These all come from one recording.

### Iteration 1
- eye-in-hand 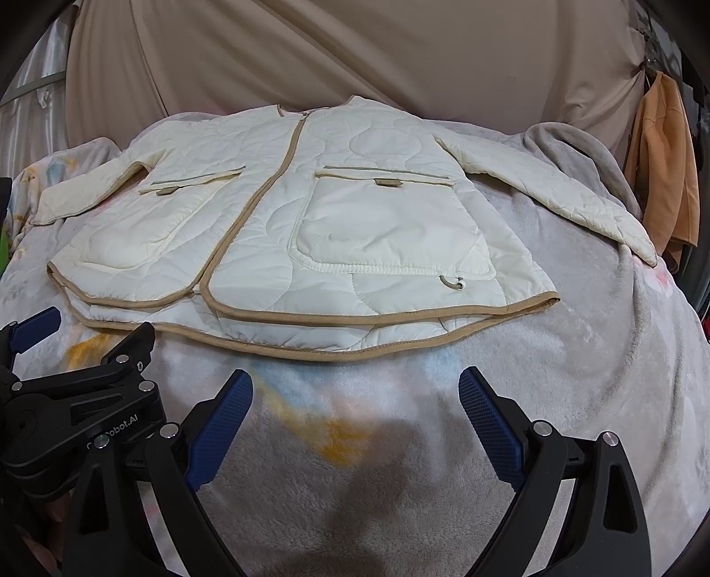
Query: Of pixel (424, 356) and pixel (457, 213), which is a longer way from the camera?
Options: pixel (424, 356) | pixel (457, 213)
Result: pixel (457, 213)
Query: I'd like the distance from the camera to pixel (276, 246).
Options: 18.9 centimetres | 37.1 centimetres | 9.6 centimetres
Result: 18.9 centimetres

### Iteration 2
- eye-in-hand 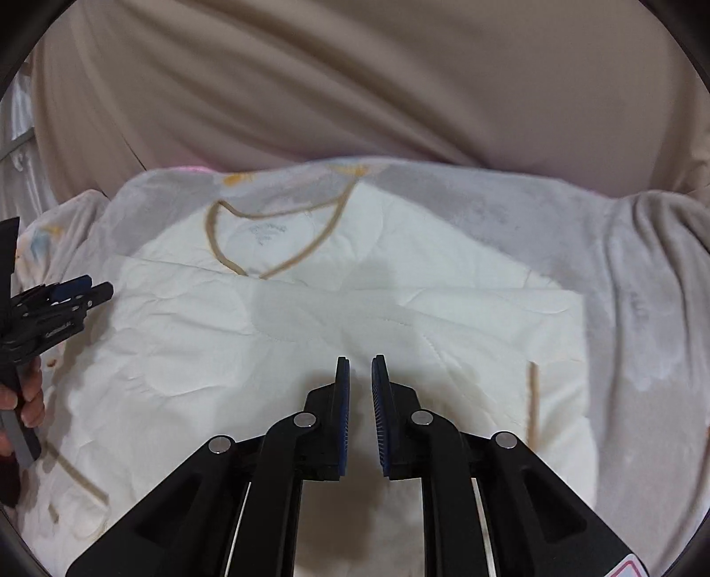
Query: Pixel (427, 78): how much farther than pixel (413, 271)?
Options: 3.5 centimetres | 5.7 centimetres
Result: 3.5 centimetres
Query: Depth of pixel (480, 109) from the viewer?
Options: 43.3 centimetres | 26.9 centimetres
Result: 26.9 centimetres
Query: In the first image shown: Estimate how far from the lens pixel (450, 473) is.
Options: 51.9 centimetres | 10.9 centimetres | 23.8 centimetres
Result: 10.9 centimetres
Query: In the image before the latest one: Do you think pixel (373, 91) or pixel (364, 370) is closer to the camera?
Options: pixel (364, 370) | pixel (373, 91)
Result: pixel (364, 370)

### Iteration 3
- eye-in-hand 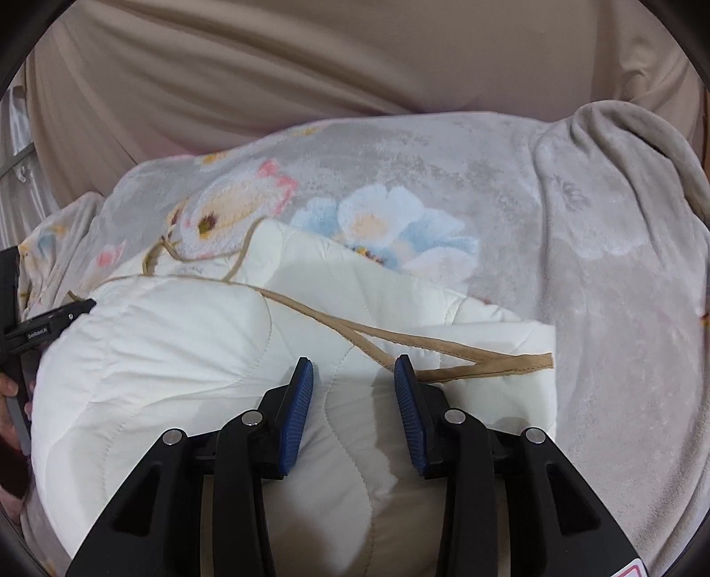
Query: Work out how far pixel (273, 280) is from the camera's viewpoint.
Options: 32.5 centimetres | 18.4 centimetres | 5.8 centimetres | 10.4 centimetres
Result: 18.4 centimetres
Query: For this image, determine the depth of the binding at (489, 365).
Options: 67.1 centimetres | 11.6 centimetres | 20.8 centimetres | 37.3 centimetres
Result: 11.6 centimetres
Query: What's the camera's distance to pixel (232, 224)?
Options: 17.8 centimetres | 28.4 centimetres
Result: 28.4 centimetres

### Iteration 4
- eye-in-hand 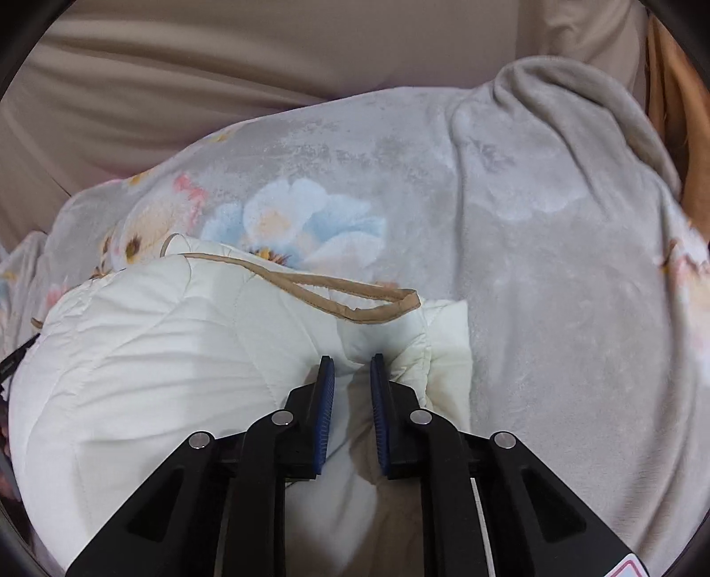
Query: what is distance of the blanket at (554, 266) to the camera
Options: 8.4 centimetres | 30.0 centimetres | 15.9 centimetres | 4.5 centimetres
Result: 15.9 centimetres

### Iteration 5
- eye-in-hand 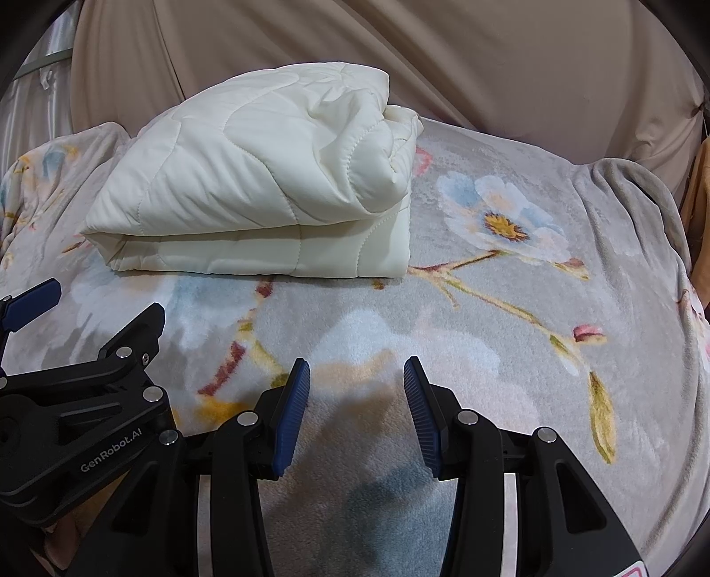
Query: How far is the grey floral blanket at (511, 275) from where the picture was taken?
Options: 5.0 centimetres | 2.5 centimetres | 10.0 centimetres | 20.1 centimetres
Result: 20.1 centimetres
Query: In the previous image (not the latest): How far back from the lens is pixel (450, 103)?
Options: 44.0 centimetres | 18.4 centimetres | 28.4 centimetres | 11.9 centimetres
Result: 28.4 centimetres
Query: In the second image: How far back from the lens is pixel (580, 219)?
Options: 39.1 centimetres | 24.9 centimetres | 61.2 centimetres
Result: 24.9 centimetres
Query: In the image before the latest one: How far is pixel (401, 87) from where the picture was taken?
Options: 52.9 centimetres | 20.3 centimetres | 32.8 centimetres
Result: 32.8 centimetres
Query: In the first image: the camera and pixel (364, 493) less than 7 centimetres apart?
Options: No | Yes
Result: No
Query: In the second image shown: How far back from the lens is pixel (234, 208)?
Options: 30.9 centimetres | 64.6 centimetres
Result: 30.9 centimetres
